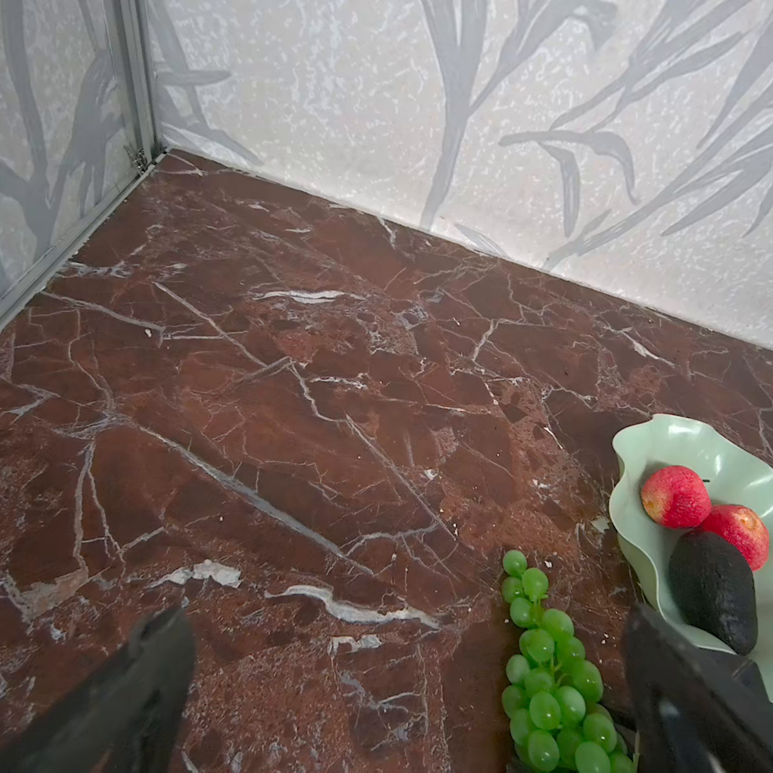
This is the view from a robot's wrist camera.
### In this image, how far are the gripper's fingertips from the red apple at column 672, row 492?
About 401mm.

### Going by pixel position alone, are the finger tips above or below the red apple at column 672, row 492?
Below.

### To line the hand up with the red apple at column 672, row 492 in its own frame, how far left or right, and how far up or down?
253mm to the right; 177mm down.

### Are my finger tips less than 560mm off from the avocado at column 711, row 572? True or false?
true

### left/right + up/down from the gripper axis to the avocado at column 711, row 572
255mm to the right; 202mm down.

